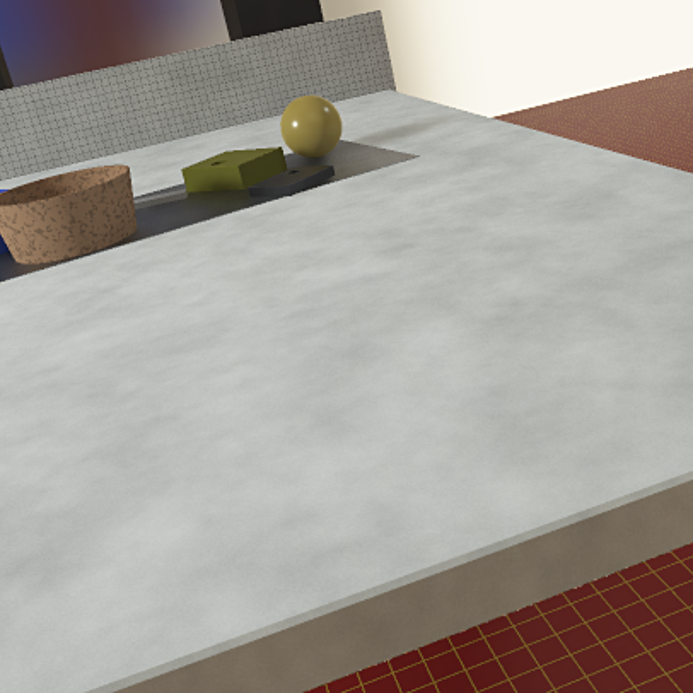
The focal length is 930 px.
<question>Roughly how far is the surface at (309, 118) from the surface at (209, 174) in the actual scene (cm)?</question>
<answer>12.0</answer>
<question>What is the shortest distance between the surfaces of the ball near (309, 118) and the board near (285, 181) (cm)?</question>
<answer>5.5</answer>
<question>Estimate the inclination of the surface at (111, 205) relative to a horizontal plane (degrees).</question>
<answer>81</answer>
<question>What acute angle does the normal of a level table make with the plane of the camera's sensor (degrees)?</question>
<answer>22</answer>
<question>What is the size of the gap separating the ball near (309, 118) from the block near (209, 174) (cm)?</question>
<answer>1.6</answer>
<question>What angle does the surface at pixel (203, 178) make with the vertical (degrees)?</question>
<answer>0</answer>
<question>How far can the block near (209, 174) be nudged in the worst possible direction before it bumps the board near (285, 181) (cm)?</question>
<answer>3.4</answer>
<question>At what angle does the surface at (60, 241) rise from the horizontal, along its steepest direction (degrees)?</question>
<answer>81</answer>
